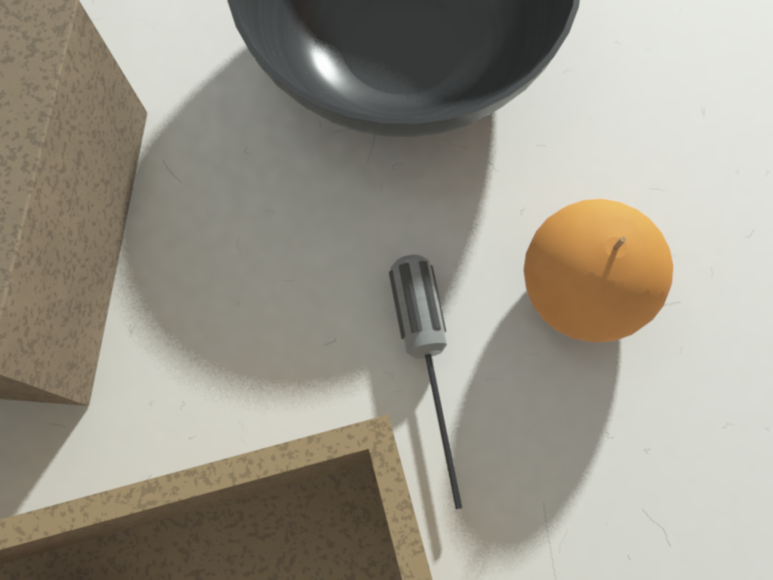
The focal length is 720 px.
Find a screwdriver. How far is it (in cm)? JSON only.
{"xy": [423, 331], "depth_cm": 34.4}
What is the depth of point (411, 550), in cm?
26.4
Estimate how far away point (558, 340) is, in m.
0.364
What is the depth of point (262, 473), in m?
0.273
